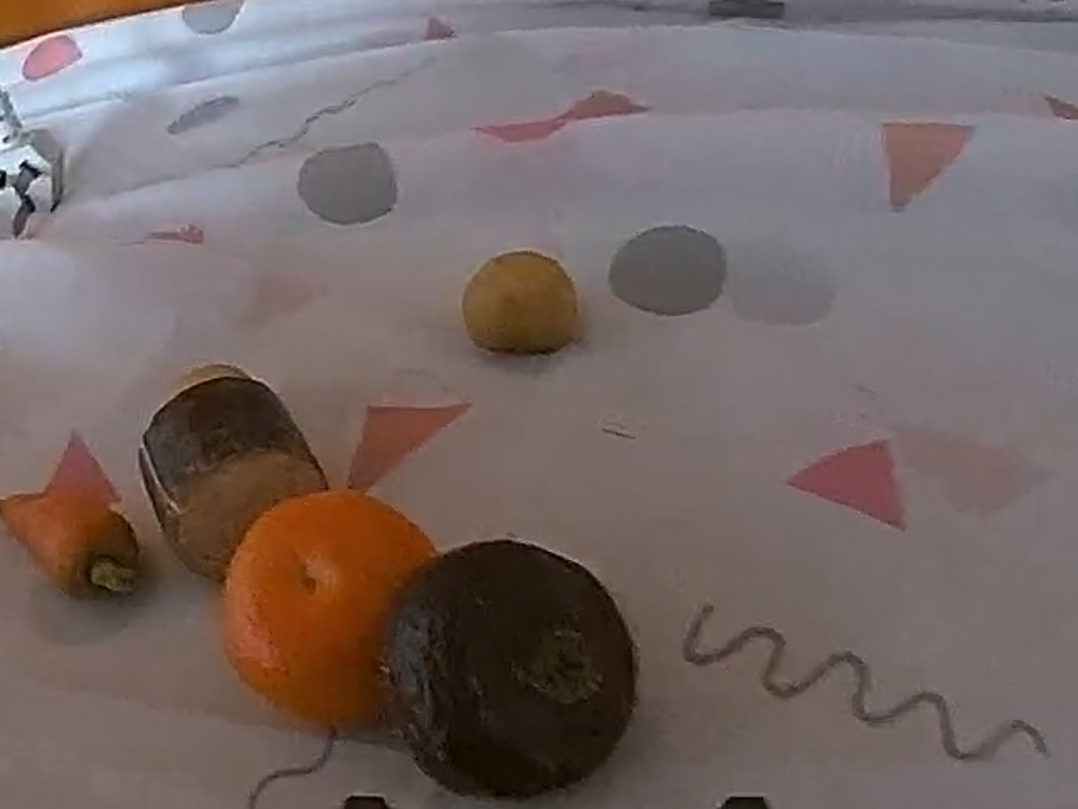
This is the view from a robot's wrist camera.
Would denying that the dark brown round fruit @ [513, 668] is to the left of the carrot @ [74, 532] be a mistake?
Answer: no
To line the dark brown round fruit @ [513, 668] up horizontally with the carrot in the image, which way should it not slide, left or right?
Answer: right
